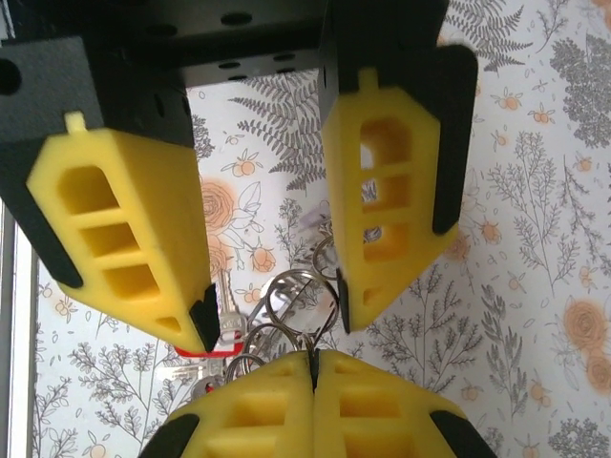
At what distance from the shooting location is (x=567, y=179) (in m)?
0.353

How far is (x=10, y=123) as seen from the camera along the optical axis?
2.59 inches

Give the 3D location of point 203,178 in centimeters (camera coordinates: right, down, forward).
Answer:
(-7.9, -3.8, 28.2)

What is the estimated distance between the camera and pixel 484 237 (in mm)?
322

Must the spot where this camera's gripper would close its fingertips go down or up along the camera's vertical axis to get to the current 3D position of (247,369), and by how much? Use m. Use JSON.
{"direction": "down", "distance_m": 0.062}

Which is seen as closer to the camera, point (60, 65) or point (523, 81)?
point (60, 65)

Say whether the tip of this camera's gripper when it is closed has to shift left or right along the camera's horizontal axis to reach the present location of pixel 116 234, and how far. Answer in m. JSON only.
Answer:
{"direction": "left", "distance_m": 0.045}

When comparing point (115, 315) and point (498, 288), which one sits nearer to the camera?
point (115, 315)

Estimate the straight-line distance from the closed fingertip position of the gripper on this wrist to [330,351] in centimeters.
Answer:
1.0

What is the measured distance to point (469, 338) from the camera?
0.992ft

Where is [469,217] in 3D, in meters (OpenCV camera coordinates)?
(0.140, -0.010, 0.323)

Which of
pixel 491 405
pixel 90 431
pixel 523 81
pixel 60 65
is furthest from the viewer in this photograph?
pixel 523 81

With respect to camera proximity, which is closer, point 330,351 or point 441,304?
point 330,351

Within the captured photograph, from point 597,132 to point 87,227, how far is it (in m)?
0.458

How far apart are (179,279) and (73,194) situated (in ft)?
0.093

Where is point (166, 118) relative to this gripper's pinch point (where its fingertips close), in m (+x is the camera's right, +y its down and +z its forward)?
(-0.039, -0.065, 0.006)

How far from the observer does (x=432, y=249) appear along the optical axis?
87mm

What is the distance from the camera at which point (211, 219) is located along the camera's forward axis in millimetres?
278

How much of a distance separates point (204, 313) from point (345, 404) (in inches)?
1.83

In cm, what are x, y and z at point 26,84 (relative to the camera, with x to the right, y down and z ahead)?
(-4.9, -2.5, 6.4)

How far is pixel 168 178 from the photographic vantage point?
0.092 meters

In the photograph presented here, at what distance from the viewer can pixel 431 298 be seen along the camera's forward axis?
0.991 ft

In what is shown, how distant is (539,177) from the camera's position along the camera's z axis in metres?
0.346

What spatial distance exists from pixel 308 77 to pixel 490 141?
17.6cm

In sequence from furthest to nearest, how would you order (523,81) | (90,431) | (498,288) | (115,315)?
(523,81)
(498,288)
(90,431)
(115,315)
